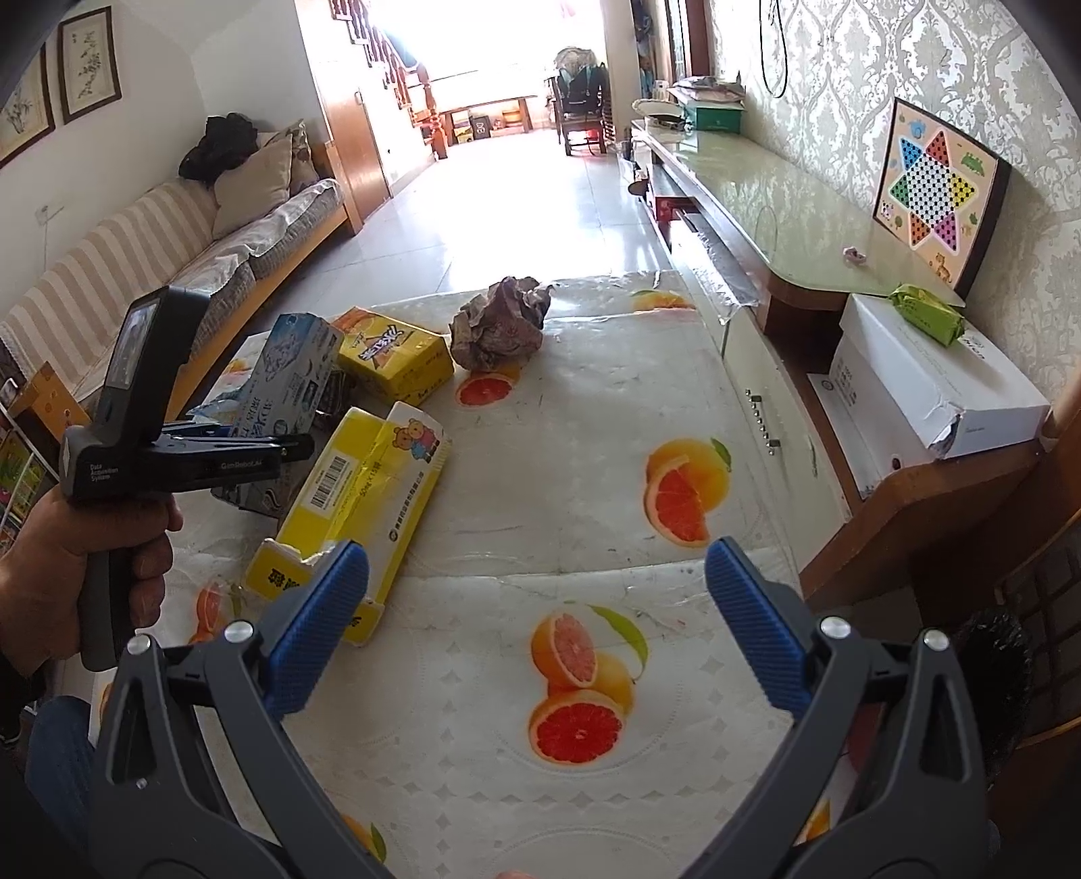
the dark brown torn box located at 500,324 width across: 7.9 centimeters
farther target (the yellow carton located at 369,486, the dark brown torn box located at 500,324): the dark brown torn box
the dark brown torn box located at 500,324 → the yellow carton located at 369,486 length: 15.4 centimeters
